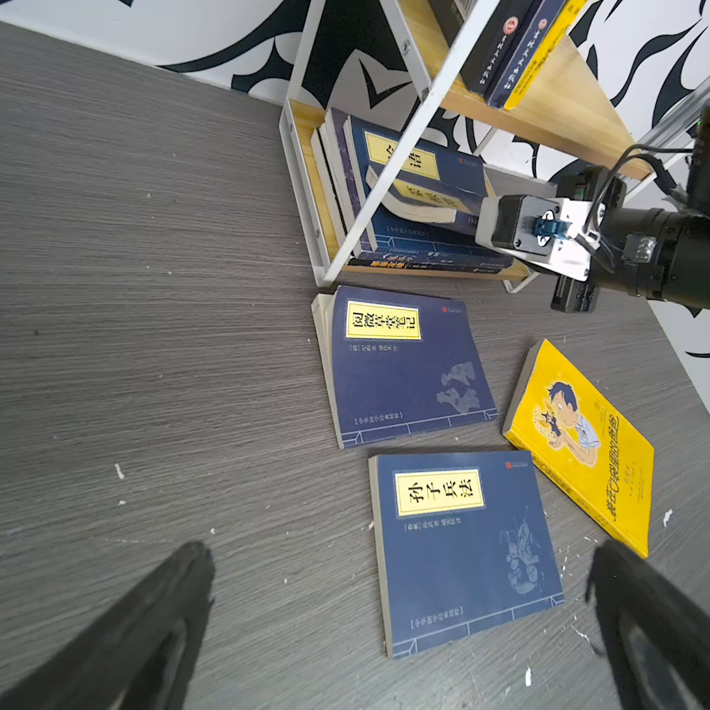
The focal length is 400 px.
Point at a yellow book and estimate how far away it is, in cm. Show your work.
Pixel: (564, 422)
Edges: (519, 381), (650, 511)
Size in pixels = sqrt((650 - 519)**2 + (511 - 381)**2) = 185 px
Real size ~ 21.8 cm
Depth = focal length * real size / size in pixels = 400 * 21.8 / 185 = 47.1 cm
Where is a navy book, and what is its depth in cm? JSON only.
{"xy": [465, 553], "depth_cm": 33.9}
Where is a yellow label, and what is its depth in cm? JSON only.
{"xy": [429, 491], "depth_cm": 34.4}
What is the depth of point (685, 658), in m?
0.06
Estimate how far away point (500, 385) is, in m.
0.47
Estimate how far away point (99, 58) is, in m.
0.37
